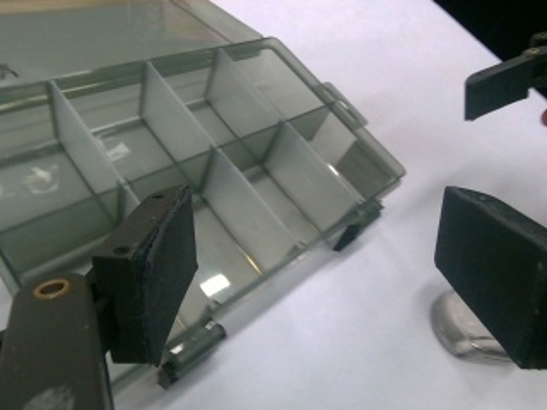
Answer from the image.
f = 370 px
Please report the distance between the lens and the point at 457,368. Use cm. Somewhere near 20.9cm.
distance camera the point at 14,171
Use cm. Looks like 18.3cm.
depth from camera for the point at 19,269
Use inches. 6.0in from the camera.
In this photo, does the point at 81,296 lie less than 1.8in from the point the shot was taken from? nope
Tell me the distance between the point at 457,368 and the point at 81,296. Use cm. Around 21.6cm, point to point.
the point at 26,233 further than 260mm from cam nope
